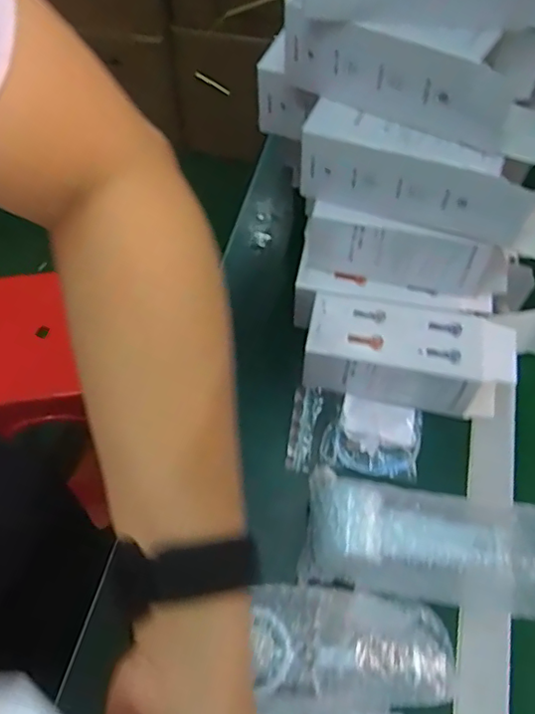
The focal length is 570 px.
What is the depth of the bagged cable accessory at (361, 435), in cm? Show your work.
Opposite edges: (289, 429), (420, 446)
Actual size ≈ 12.8 cm
Apparent size = √((420 - 289)² + (446 - 429)²) = 132 px
Distance = focal length · actual size / apparent size = 570 · 12.8 / 132 = 55.3 cm
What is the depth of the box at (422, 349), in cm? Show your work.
Opposite edges: (306, 338), (515, 375)
Actual size ≈ 20.7 cm
Apparent size = √((515 - 306)² + (375 - 338)²) = 212 px
Distance = focal length · actual size / apparent size = 570 · 20.7 / 212 = 55.7 cm
